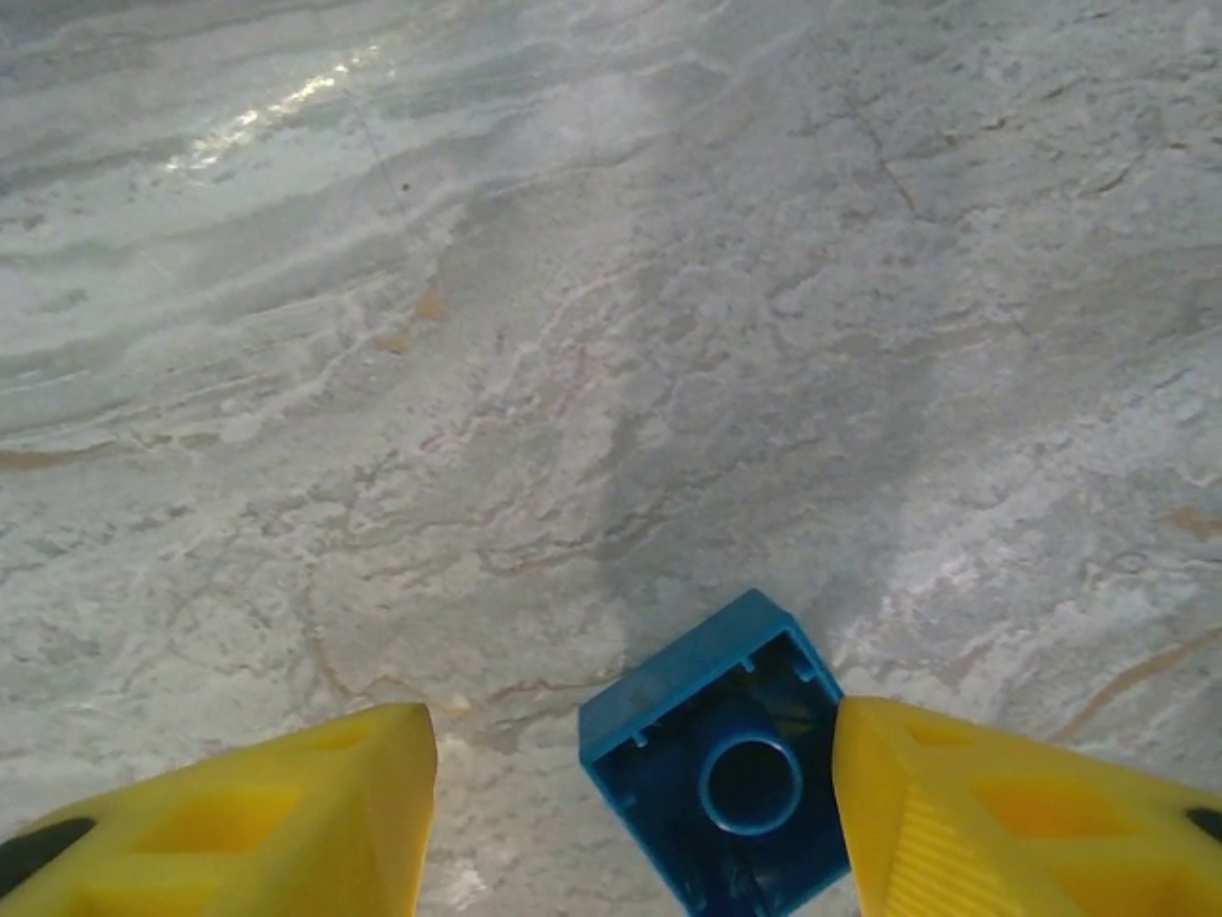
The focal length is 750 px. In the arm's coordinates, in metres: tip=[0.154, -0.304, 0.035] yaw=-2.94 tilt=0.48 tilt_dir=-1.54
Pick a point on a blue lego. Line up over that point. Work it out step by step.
Blue lego: pixel (707, 746)
Spot straight below the gripper: (628, 731)
Error right in the picture ≈ 0.009 m
Error up in the picture ≈ 0.000 m
Picture right, in the arm's axes = (cos(yaw), sin(yaw)) = (cos(-2.94), sin(-2.94)) = (-0.980, -0.200)
Picture up, in the arm's axes = (-sin(yaw), cos(yaw)) = (0.200, -0.980)
Move = error right · picture right + error up · picture up = 0.009 · (-0.980, -0.200) + 0.000 · (0.200, -0.980) = (-0.009, -0.002) m
Goal = tip + move = (0.154, -0.304) + (-0.009, -0.002) = (0.145, -0.306) m
Length of the move = √((-0.009)² + (-0.002)²) = 0.009 m
Lined up to begin with (within 0.02 m)? 0.009 < 0.02, so yes
